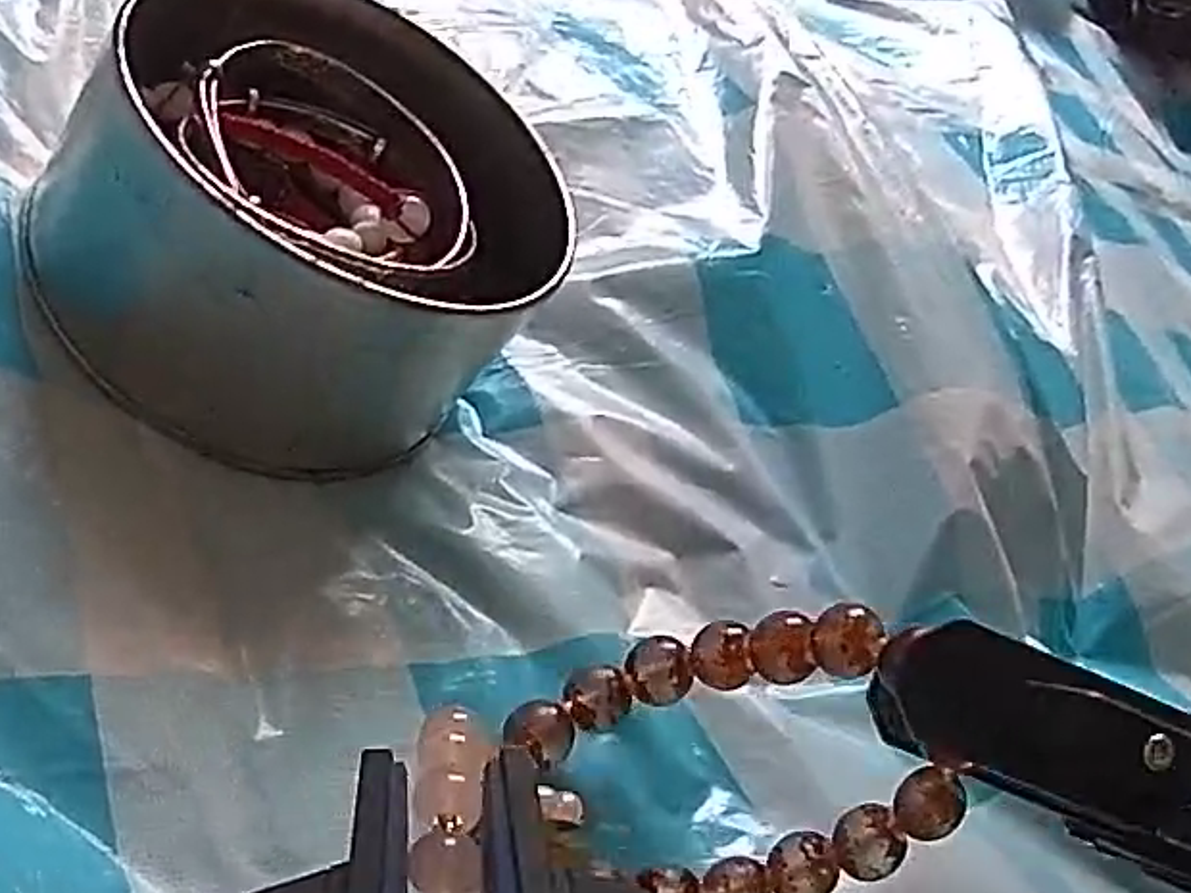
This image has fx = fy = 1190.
Q1. I'd like to know the width of the round tin. I need it in millimetres.
A1. approximately 86 mm

